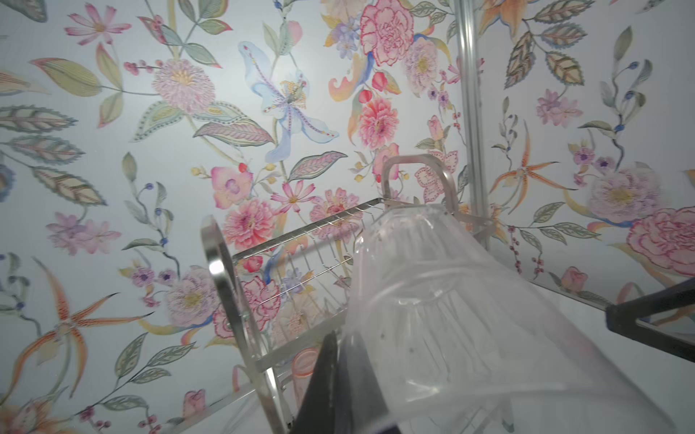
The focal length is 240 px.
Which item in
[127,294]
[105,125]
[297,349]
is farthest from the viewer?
[127,294]

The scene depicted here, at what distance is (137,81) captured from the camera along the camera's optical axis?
1.466 ft

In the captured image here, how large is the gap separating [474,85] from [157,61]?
78.7 centimetres

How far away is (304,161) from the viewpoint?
0.597 m

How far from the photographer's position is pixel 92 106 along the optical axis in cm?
42.7

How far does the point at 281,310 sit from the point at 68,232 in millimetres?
430

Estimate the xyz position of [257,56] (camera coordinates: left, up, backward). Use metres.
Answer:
(0.184, 0.308, -0.521)

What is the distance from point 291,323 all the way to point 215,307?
0.187m

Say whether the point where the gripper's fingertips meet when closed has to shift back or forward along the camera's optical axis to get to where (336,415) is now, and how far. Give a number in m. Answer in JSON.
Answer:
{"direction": "back", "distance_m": 0.027}

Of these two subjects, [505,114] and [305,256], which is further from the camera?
[505,114]

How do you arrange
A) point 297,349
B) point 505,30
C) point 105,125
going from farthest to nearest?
point 505,30
point 105,125
point 297,349

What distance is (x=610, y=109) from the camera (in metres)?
0.498

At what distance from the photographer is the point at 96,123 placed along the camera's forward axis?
0.432 metres

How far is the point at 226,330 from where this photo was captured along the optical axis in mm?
571

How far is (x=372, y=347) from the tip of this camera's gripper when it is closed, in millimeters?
36

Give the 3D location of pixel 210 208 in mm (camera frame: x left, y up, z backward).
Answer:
(287, 5, -527)

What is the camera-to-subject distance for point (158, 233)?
49.2 centimetres

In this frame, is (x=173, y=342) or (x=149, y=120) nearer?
(x=149, y=120)

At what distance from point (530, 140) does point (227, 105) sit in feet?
2.453

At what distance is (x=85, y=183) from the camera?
17.16 inches

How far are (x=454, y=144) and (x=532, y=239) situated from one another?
347 mm

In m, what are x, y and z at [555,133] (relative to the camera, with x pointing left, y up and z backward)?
(-0.513, 0.175, -0.591)

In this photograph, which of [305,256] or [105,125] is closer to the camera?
[105,125]

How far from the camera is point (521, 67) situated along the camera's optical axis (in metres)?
0.617

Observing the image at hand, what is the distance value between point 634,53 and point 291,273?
81.0 centimetres

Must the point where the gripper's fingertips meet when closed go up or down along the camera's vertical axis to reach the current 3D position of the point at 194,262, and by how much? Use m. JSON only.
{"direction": "down", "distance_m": 0.053}

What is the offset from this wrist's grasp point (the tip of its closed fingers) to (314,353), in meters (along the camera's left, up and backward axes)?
(0.053, -0.194, -0.353)
